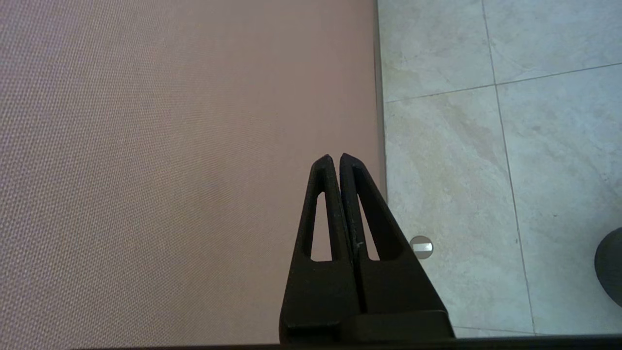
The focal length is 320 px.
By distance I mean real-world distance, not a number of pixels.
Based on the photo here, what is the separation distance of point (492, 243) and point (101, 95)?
2.694 feet

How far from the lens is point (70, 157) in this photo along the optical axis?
0.572ft

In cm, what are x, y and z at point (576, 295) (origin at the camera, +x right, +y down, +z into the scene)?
(57.4, 24.9, 65.4)

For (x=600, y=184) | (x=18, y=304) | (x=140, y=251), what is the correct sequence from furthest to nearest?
1. (x=600, y=184)
2. (x=140, y=251)
3. (x=18, y=304)

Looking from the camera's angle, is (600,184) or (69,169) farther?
(600,184)

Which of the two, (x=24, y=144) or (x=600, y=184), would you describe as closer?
(x=24, y=144)

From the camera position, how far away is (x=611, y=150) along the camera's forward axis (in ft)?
2.327

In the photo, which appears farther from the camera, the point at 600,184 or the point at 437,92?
the point at 437,92

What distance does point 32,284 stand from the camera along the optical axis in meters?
0.154

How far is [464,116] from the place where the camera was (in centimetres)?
86.8

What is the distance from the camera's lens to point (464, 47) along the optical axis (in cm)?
93.0

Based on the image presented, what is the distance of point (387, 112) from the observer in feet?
3.133

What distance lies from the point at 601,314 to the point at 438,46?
786 mm

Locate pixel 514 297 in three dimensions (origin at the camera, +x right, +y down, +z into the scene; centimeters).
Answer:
(46.8, 26.7, 69.5)

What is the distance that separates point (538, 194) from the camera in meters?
0.739

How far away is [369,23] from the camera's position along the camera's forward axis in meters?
0.958

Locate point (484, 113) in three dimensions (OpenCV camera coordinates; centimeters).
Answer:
(48.6, -17.9, 85.0)

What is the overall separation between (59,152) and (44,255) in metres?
0.055

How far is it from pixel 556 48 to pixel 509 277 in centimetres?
62.2

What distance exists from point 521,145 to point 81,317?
92.6cm

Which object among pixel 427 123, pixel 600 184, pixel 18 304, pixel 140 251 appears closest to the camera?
pixel 18 304

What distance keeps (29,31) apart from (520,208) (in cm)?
89.0

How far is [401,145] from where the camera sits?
35.72 inches
